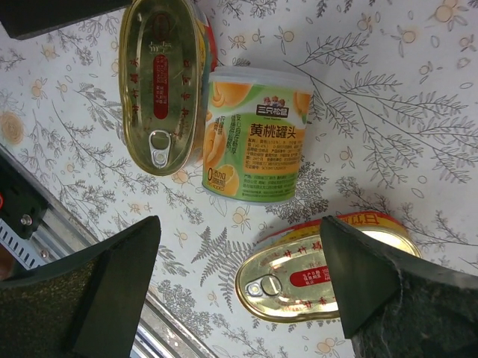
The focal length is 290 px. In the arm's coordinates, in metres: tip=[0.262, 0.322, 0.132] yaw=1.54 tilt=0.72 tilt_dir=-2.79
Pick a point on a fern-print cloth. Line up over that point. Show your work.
Fern-print cloth: pixel (390, 65)
Spot straight below the gripper: (265, 194)
Error right in the image ≈ 0.078 m
Error up in the image ≈ 0.089 m
Image right, in the arm's axes = (cos(yaw), sin(yaw)) = (cos(1.54), sin(1.54)) = (0.031, 1.000)
Image up, in the arm's axes = (-sin(yaw), cos(yaw)) = (-1.000, 0.031)
Move = error right × image right + error up × image up = 0.078 × (0.031, 1.000) + 0.089 × (-1.000, 0.031) = (-0.087, 0.081) m
New position = tip + move = (0.262, 0.322) + (-0.087, 0.081) = (0.175, 0.403) m
Length of the move = √((-0.087)² + 0.081²) = 0.119 m
Lined up before the move (within 0.02 m)? 0.119 ≥ 0.02, so no
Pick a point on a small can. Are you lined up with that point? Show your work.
Small can: pixel (282, 283)
Spot straight below the gripper: (265, 194)
Error right in the image ≈ 0.008 m
Error up in the image ≈ -0.084 m
Image right, in the arm's axes = (cos(yaw), sin(yaw)) = (cos(1.54), sin(1.54)) = (0.031, 1.000)
Image up, in the arm's axes = (-sin(yaw), cos(yaw)) = (-1.000, 0.031)
Move = error right × image right + error up × image up = 0.008 × (0.031, 1.000) + (-0.084) × (-1.000, 0.031) = (0.084, 0.005) m
New position = tip + move = (0.262, 0.322) + (0.084, 0.005) = (0.346, 0.327) m
Length of the move = √(0.084² + 0.005²) = 0.084 m
Lined up (within 0.02 m)? 0.084 ≥ 0.02, so no
